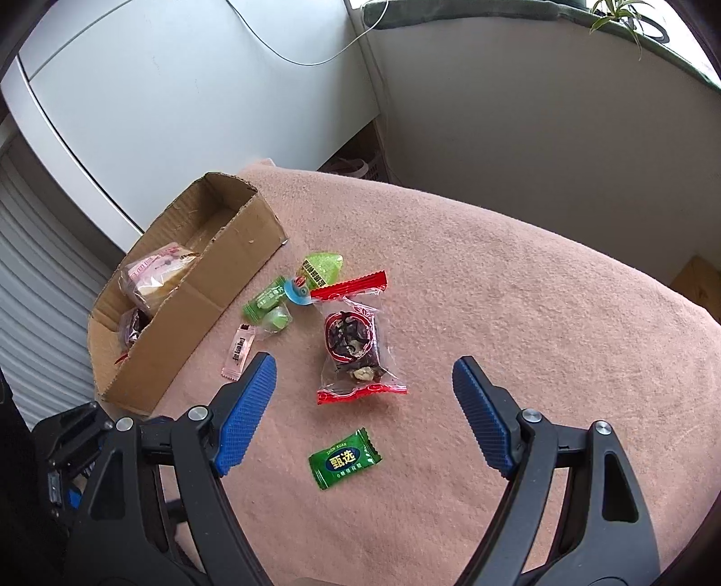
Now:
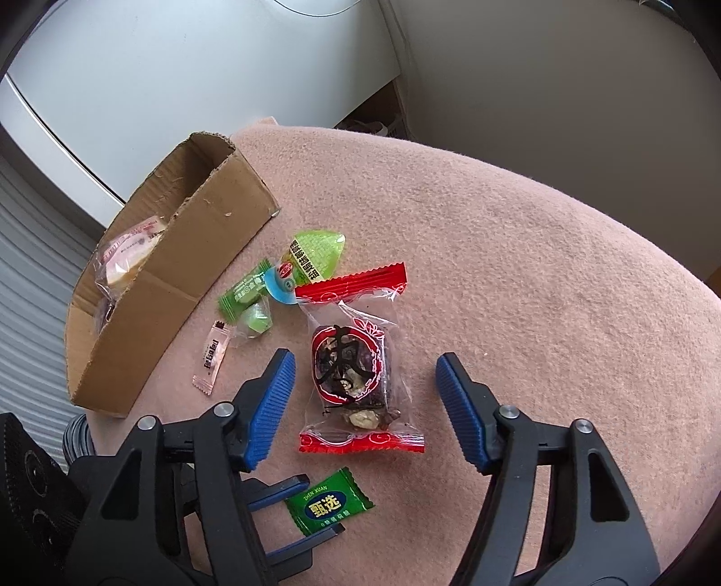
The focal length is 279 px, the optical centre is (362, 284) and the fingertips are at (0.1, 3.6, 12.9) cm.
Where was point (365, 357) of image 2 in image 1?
[362, 330]
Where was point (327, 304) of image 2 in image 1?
[333, 301]
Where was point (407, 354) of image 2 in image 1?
[390, 334]
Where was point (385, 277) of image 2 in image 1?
[372, 281]
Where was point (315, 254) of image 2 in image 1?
[322, 269]
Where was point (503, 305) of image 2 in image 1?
[455, 296]
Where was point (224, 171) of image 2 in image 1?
[249, 208]
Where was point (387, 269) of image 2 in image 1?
[373, 276]
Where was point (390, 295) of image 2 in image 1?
[376, 292]
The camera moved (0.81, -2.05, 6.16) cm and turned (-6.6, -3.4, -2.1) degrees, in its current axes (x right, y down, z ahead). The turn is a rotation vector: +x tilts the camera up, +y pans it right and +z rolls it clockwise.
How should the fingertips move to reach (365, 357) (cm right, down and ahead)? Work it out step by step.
Match in image 1: (362, 330)
Lens distortion: small
With the camera's turn undone = (362, 330) rotated by (6.6, 3.4, 2.1) degrees = (377, 298)
Shift in y = 298 - 357 = -59 px
Pixels from centre = 298 - 284 = 14 px
Depth = (focal length × move down - pixels from centre × move ahead) / shift = (279 × (-2.05) - 14 × 6.16) / (-59) = (-571.95 - 86.24) / (-59) = -658.19 / (-59) = 11.2 cm
Right of the camera = (x - centre x) × depth / focal length = (365 - 362) × 11.2 / 279 = 0.1 cm
Down from the camera = (y - centre y) × depth / focal length = (357 - 284) × 11.2 / 279 = 2.9 cm
From the fingertips = (right, down, depth) - fingertips = (0.1, 2.9, 11.2) - (0.1, 3.6, 12.9) = (0.0, -0.7, -1.7) cm
If I closed now, would that point be between the fingertips? maybe
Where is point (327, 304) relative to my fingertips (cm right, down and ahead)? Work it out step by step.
Match in image 1: (333, 301)
Lens distortion: small
With the camera's turn undone = (333, 301) rotated by (6.6, 3.4, 2.1) degrees = (350, 268)
Shift in y = 268 - 304 = -36 px
Pixels from centre = 268 - 284 = -16 px
Depth = (focal length × move down - pixels from centre × move ahead) / shift = (279 × (-2.05) - (-16) × 6.16) / (-36) = (-571.95 - (-98.56)) / (-36) = -473.39 / (-36) = 13.1 cm
Right of the camera = (x - centre x) × depth / focal length = (327 - 362) × 13.1 / 279 = -1.6 cm
Down from the camera = (y - centre y) × depth / focal length = (304 - 284) × 13.1 / 279 = 0.9 cm
From the fingertips = (right, down, depth) - fingertips = (-1.6, 0.9, 13.1) - (0.1, 3.6, 12.9) = (-1.7, -2.7, 0.2) cm
If I closed now, would that point be between the fingertips? no
